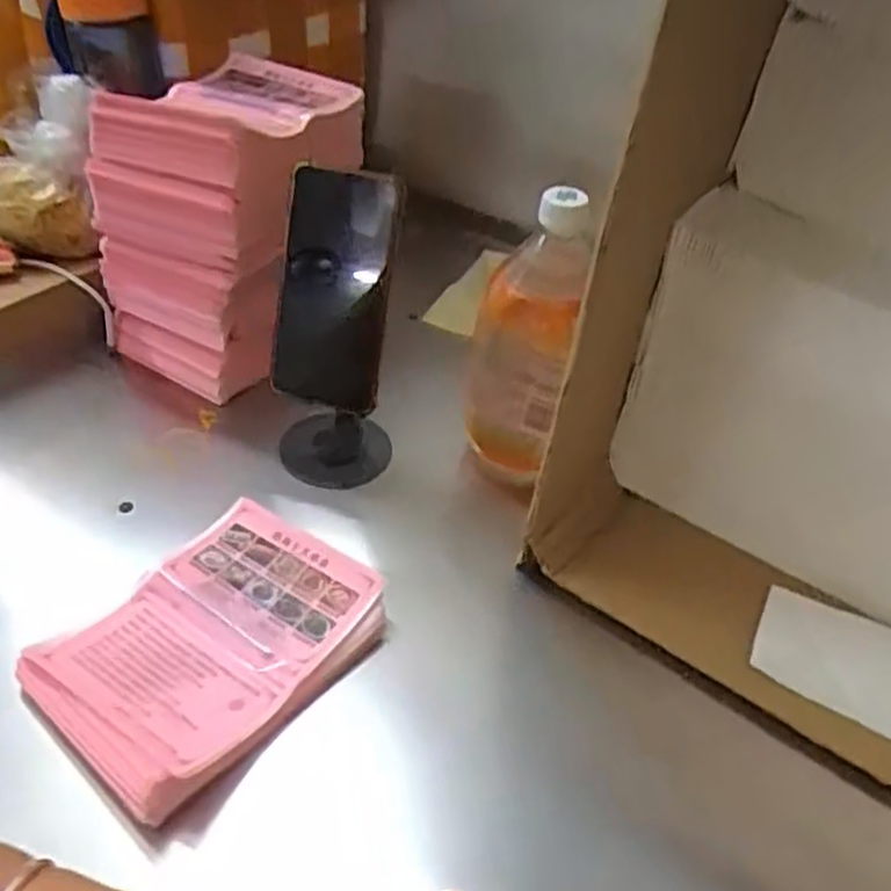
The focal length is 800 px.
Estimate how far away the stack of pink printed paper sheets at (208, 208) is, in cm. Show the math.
Edge pixels: (230, 55), (227, 402)
True span ≈ 28.0 cm
Span in the image = √((230 - 227)² + (402 - 55)²) = 347 px
Depth = focal length · true span / span in the image = 800 · 28.0 / 347 = 64.6 cm
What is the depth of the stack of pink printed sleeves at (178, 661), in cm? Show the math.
Edge pixels: (80, 757), (338, 550)
True span ≈ 19.1 cm
Span in the image = √((338 - 80)² + (757 - 550)²) = 331 px
Depth = focal length · true span / span in the image = 800 · 19.1 / 331 = 46.2 cm
